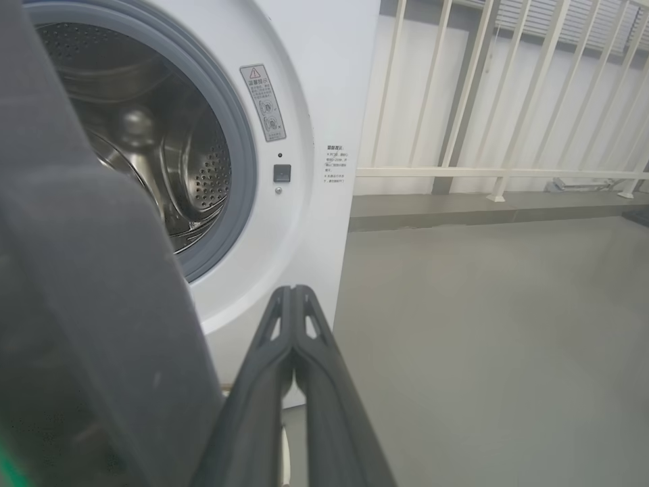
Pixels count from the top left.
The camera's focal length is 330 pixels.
* **the spot at pixel column 412, row 226 z distance from camera (cm):** 143
* **sensor-to-spot at pixel column 282, row 227 distance (cm):** 43
* **measured distance the spot at pixel column 446, row 21 to the spot at pixel column 412, row 226 (cm):** 75
